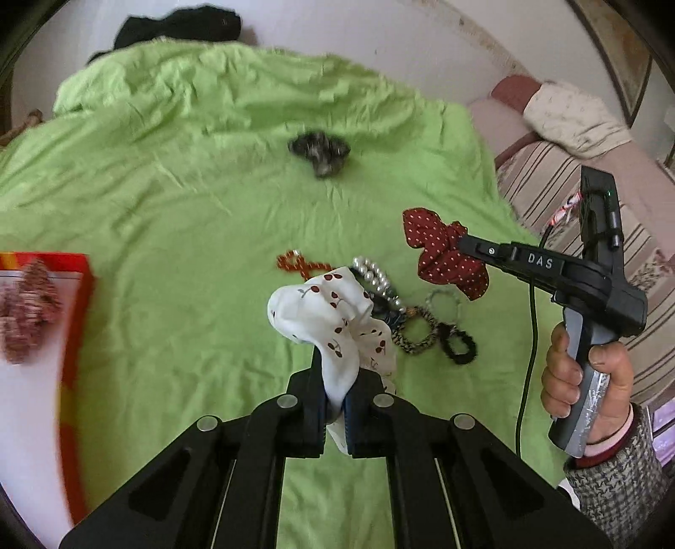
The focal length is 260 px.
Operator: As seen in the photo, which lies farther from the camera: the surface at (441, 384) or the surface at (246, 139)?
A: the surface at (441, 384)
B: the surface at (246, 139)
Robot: B: the surface at (246, 139)
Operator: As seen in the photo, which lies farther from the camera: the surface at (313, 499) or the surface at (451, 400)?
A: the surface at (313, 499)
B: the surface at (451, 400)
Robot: B: the surface at (451, 400)
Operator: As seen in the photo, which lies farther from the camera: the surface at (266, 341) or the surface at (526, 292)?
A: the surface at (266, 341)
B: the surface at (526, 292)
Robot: B: the surface at (526, 292)
